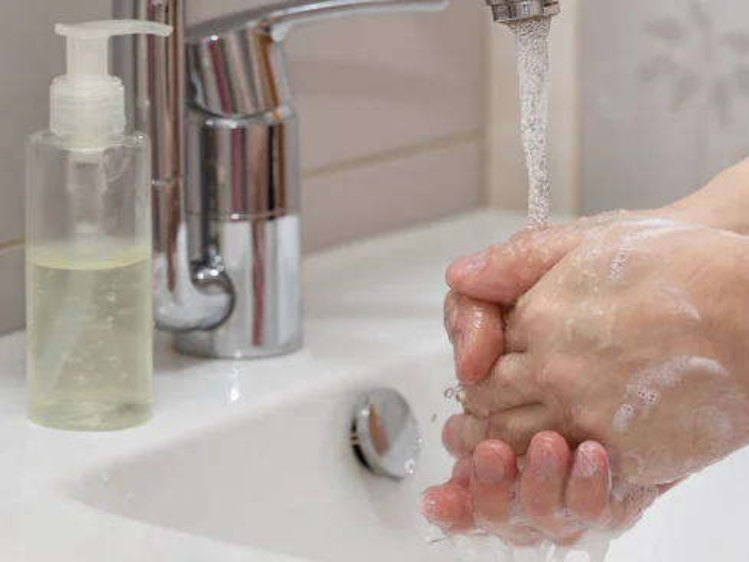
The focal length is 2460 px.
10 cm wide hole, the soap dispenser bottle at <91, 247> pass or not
yep

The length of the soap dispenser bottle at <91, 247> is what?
15.5 cm or so.

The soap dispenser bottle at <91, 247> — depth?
I'd estimate 94.5 cm.

